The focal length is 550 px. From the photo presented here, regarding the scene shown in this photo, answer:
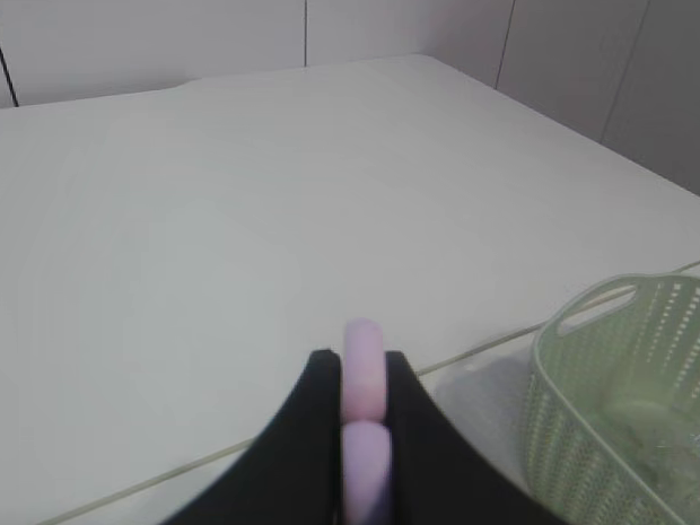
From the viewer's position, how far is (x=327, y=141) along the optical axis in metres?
0.658

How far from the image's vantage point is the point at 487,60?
1.016m

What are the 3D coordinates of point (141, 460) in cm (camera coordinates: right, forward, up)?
(-11.7, 31.8, -11.1)

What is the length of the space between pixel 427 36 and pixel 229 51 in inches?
13.42

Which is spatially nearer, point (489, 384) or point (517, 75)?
point (489, 384)

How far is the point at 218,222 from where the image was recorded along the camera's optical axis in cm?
51.1

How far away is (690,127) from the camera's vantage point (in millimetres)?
1083

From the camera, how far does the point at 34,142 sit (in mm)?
618

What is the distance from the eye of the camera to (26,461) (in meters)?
0.314

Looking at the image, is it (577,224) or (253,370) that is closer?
(253,370)

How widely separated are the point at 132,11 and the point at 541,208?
567 mm

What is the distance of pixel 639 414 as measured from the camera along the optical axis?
35.2cm

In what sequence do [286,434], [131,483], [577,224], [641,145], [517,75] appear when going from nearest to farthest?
[286,434], [131,483], [577,224], [517,75], [641,145]

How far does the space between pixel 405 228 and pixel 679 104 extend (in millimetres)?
870

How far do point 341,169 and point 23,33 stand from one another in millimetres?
433

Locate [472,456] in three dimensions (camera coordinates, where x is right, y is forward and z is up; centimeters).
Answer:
(1.7, 8.0, -2.7)

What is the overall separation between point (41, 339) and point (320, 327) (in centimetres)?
19.2

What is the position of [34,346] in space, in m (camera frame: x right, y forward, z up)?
(-0.214, 0.382, -0.057)

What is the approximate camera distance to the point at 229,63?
812 millimetres

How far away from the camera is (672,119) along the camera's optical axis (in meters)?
1.114

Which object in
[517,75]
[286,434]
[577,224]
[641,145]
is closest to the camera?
[286,434]

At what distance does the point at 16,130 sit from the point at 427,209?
48.0 centimetres

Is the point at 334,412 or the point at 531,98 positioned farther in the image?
the point at 531,98
